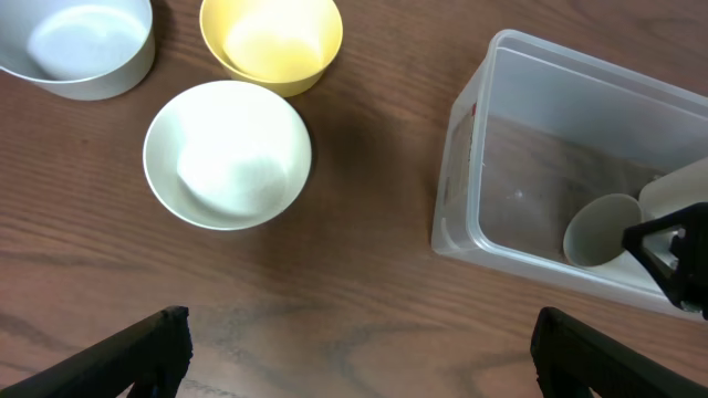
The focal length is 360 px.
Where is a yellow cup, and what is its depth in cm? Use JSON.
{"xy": [271, 38], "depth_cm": 35.1}
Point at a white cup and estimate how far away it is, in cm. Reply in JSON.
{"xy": [227, 150], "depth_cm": 30.9}
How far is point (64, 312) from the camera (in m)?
0.26
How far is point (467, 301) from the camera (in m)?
0.32
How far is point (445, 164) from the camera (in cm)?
33.7
